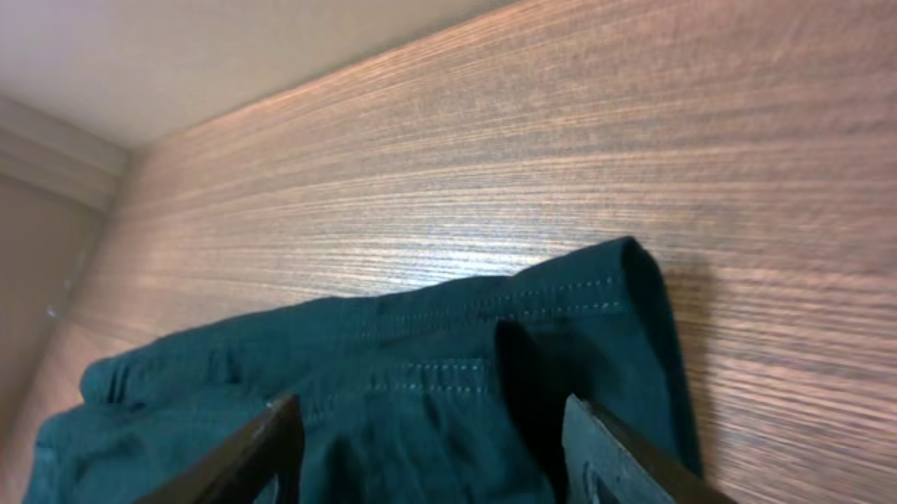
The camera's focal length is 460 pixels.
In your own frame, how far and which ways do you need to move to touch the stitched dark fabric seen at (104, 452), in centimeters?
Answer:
23.6 centimetres to the left, then 18.5 centimetres down, then 15.1 centimetres forward.
